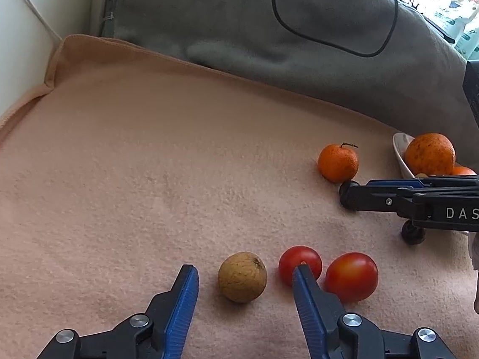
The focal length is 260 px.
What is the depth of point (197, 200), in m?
0.164
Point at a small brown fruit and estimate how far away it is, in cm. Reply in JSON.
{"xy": [242, 274], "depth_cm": 11.9}
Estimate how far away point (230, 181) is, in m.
0.184
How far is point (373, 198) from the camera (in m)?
0.175
